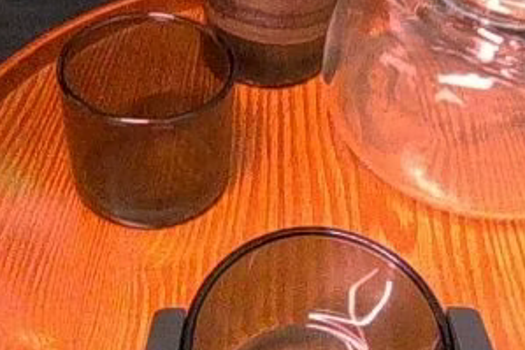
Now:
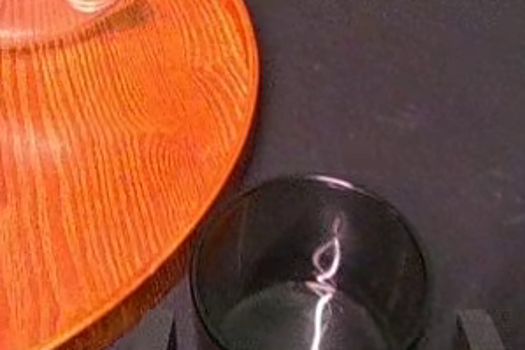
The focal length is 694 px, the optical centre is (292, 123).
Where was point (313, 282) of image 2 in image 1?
out of view
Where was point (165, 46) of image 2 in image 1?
out of view
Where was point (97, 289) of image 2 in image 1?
out of view
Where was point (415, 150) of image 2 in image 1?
out of view
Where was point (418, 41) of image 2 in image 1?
out of view
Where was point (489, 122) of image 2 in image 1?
out of view
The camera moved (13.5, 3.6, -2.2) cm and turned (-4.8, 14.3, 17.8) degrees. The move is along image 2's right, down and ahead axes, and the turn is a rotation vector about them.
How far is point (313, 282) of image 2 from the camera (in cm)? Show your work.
Match in image 1: out of view, so can't triangulate
Estimated depth ≈ 24.4 cm
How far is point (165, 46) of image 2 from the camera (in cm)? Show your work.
Match in image 1: out of view, so can't triangulate
Estimated depth ≈ 33.3 cm
